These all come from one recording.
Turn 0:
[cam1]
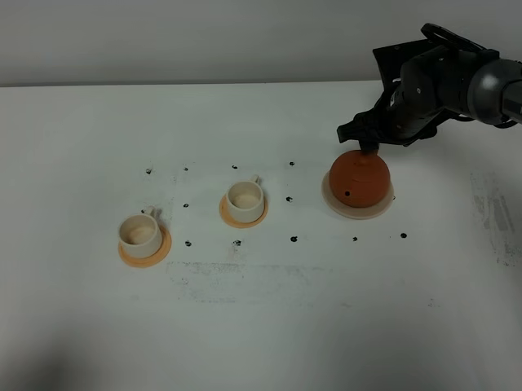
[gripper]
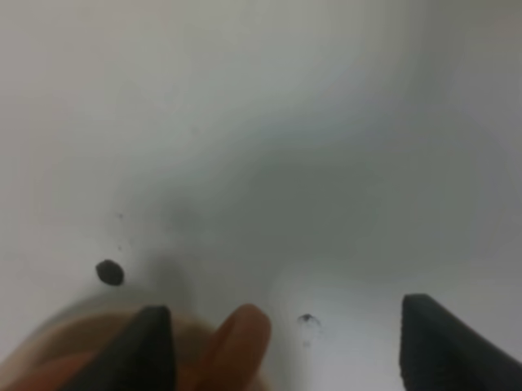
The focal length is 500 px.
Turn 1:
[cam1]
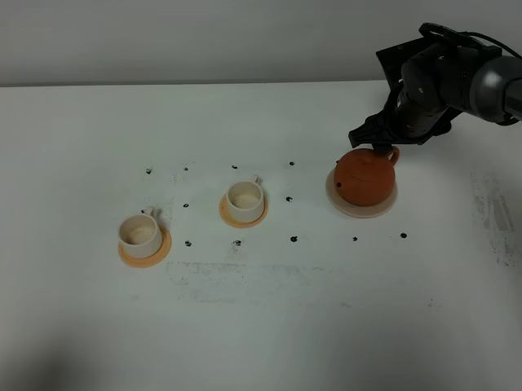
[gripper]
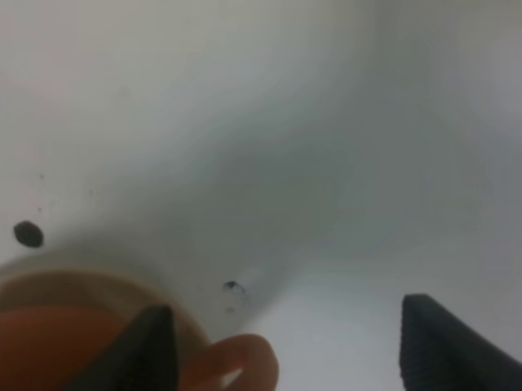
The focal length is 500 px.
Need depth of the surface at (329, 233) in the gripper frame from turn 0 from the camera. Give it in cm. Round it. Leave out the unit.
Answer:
19
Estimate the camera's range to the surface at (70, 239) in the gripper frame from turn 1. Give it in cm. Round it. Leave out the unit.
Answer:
18
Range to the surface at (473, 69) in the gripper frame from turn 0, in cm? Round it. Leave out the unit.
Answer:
20
